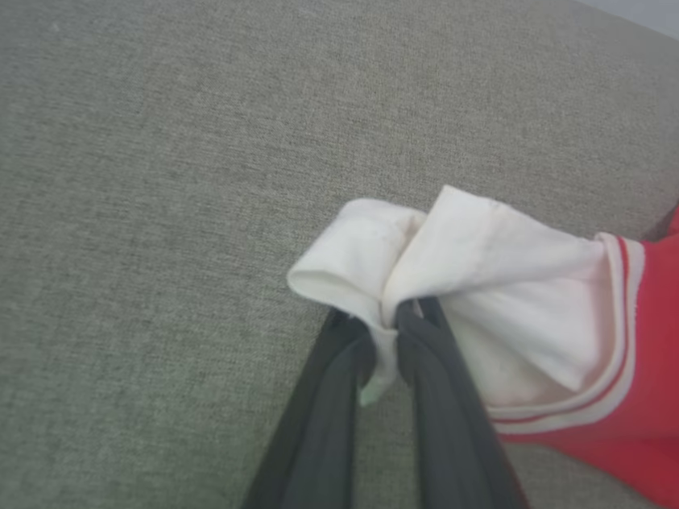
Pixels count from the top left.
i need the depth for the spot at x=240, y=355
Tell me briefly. Roughly 143 mm.
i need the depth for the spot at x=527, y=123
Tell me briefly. Roughly 212 mm.
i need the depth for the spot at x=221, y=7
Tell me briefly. Roughly 228 mm.
